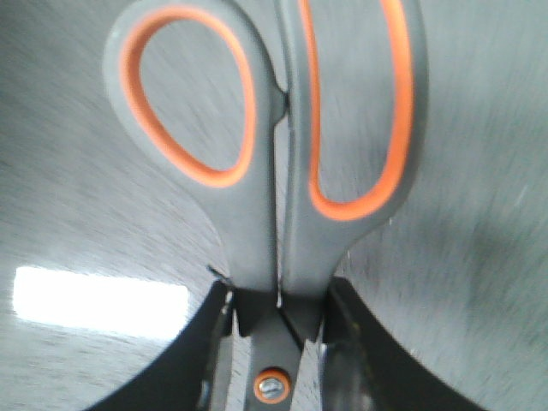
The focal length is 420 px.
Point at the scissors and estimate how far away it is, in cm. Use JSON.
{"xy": [311, 306], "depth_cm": 10.3}
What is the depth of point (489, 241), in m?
0.27
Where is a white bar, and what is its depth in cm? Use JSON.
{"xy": [134, 307], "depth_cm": 26.2}
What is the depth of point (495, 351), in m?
0.27
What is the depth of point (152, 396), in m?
0.07
